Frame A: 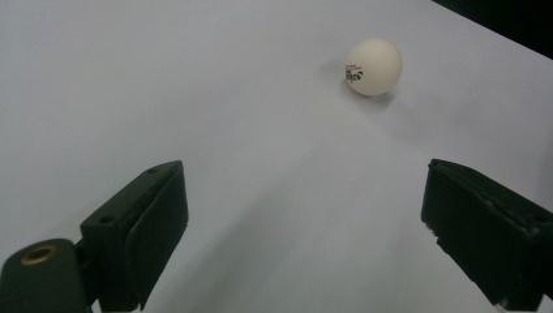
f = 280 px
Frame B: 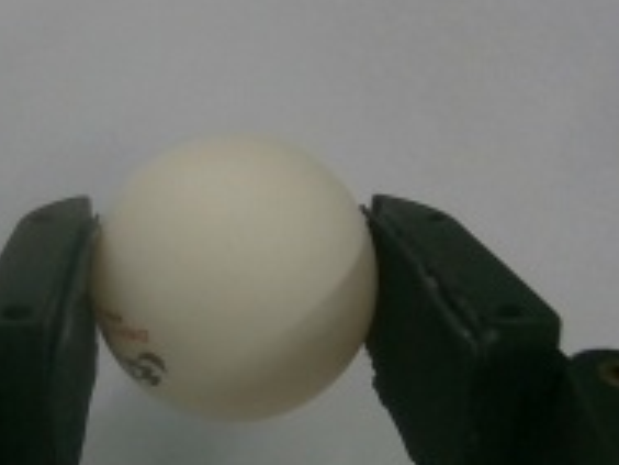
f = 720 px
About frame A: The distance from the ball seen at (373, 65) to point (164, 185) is 0.165 m.
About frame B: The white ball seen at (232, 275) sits 0.072 m from the camera.
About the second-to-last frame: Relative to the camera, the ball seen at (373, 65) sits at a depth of 0.190 m.
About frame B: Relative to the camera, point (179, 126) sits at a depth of 0.185 m.
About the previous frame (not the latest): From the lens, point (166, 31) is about 0.220 m away.
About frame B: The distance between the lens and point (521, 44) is 0.252 m.
